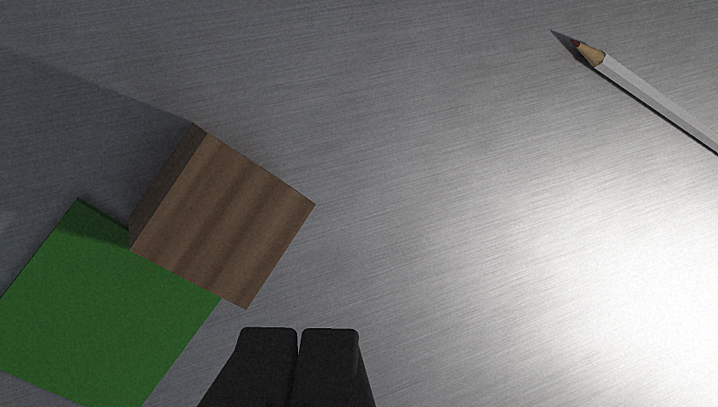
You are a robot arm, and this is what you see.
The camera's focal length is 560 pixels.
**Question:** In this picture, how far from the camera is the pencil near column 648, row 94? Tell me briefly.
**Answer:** The camera is 0.242m from the pencil near column 648, row 94.

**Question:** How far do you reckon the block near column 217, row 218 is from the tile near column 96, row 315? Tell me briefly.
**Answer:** Around 0.059m, point to point.

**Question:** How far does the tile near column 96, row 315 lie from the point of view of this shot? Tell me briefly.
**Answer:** The camera is 0.177m from the tile near column 96, row 315.

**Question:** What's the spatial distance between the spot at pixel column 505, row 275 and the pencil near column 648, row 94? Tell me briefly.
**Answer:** Estimated: 0.099m.

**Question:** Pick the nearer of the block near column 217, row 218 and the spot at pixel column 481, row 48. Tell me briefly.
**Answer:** the block near column 217, row 218

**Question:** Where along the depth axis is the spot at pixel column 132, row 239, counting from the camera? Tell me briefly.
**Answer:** Somewhere near 0.152m.

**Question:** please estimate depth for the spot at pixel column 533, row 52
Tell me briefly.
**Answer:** It's about 0.224m away.

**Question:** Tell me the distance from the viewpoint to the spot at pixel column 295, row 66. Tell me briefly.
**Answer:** Somewhere near 0.189m.

